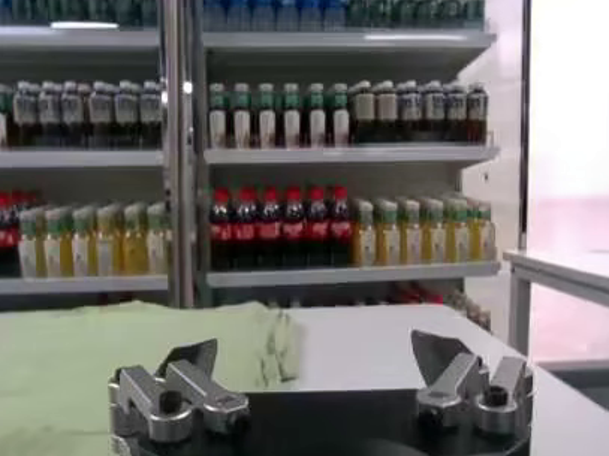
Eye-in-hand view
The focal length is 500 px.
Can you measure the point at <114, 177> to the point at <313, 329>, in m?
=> They're about 0.792 metres apart.
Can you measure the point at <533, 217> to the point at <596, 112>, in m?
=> They're about 0.486 metres apart.
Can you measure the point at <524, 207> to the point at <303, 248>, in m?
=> They're about 0.679 metres apart.
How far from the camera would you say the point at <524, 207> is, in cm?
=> The point at <524, 207> sits about 139.5 centimetres away.
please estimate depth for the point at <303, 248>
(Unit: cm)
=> The point at <303, 248> sits about 114.5 centimetres away.
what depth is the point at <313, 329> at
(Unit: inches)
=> Estimated at 21.9 inches.
